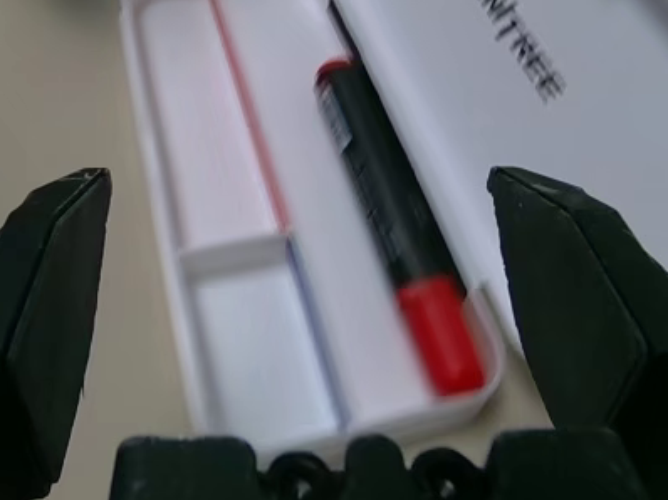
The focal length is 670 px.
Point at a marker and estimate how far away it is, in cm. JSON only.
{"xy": [405, 230], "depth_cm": 19.8}
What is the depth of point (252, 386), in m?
0.183
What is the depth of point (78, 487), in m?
0.168
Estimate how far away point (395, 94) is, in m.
0.231
